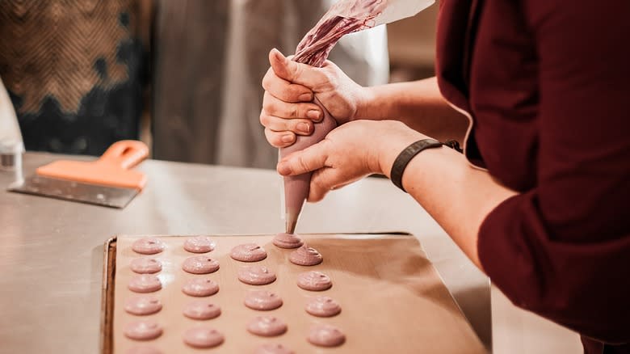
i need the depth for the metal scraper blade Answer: 117.6 centimeters
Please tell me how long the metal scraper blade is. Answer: 14.6 centimeters
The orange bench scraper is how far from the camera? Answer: 121.4 centimeters
